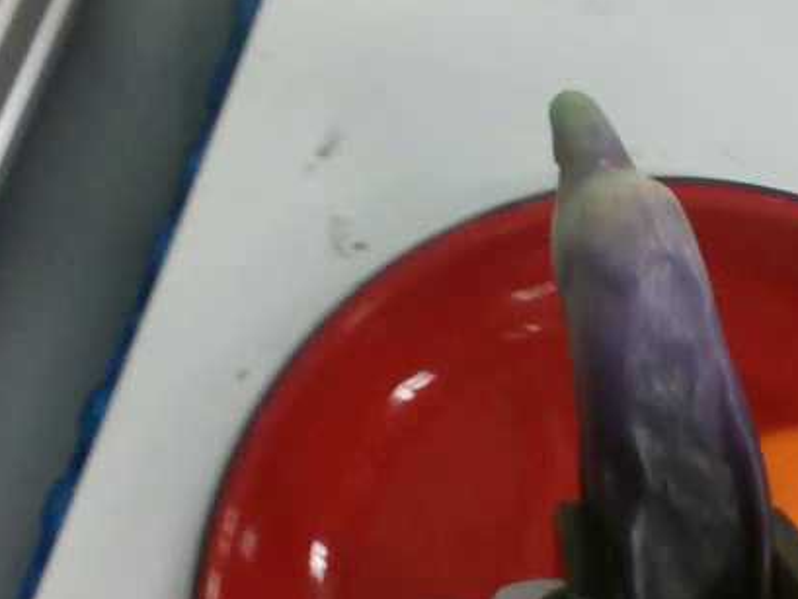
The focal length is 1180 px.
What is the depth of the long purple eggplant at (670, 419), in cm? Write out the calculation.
Physical span ≈ 2.3 cm
Endpoints: (582, 432), (748, 408)
Apparent span = √((748 − 582)² + (432 − 408)²) = 168 px
Distance from the camera = focal length × physical span ÷ apparent span = 1180 × 2.3 ÷ 168 = 16.2 cm
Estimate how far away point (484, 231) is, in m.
0.35
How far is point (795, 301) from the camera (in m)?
0.35
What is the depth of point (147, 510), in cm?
36.4
